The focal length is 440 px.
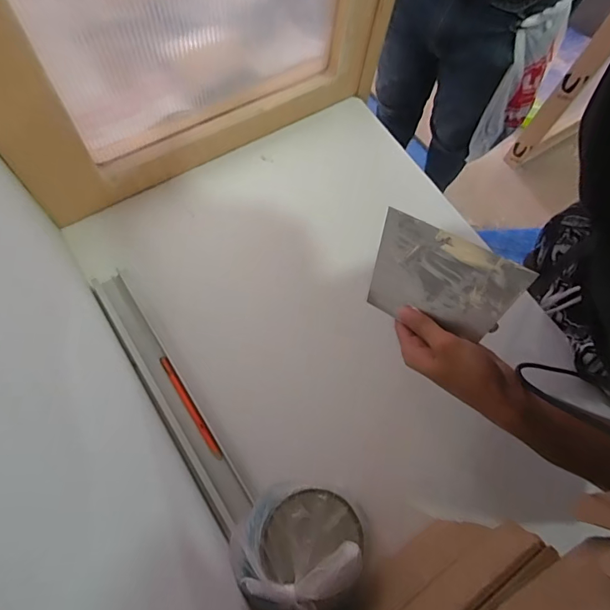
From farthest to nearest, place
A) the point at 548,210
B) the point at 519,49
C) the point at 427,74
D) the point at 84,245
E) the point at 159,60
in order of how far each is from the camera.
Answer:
the point at 548,210 → the point at 427,74 → the point at 519,49 → the point at 159,60 → the point at 84,245

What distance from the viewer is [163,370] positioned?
52.6cm

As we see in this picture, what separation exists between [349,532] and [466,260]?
25.3cm

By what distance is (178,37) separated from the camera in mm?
643

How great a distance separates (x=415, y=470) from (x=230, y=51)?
0.634 metres

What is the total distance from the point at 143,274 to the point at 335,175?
32.1 centimetres

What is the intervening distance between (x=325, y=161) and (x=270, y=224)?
138 mm

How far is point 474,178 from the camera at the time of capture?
1.720 metres

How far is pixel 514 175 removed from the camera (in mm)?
1715

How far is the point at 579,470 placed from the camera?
383 mm

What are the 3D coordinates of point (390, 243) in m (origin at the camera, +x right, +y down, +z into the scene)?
(0.085, -0.061, 0.435)

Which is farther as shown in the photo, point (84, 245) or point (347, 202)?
point (347, 202)

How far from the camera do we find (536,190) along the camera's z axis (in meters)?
1.708

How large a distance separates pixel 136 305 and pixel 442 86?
0.909m

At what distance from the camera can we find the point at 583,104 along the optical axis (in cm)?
148.0

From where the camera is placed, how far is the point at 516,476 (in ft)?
1.763

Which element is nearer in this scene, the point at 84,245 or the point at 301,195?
the point at 84,245

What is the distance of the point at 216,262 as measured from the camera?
60.9 cm

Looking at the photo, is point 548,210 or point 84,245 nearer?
point 84,245

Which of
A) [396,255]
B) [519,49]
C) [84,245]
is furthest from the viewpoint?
[519,49]

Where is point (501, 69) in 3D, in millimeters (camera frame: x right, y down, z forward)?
(388, -465, 861)

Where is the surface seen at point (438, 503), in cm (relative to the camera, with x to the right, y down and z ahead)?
(15.4, 22.9, 50.3)

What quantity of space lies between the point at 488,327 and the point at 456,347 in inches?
1.75
